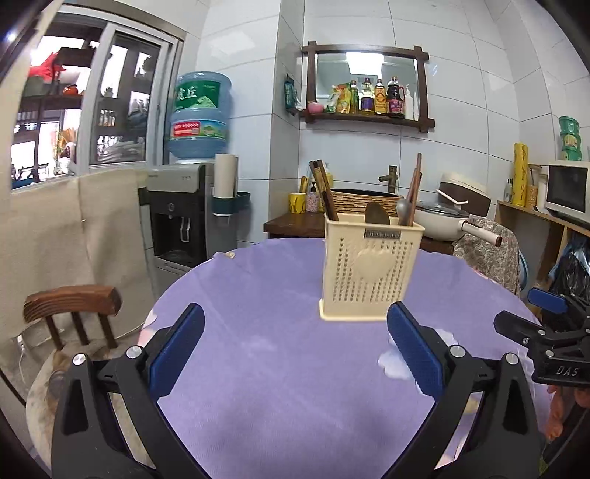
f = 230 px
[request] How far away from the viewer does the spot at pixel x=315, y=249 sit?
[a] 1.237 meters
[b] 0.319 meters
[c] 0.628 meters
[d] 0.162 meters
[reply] [c]
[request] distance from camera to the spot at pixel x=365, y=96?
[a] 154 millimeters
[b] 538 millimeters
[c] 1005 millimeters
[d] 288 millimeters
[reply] [c]
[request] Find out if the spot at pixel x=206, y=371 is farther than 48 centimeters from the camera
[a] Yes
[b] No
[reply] [b]
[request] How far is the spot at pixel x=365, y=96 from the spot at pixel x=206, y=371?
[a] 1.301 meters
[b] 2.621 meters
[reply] [a]
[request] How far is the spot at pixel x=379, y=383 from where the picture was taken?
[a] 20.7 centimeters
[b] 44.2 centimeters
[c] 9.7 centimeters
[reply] [a]
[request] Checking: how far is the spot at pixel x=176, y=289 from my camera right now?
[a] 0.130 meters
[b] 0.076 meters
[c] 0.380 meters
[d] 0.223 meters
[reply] [c]
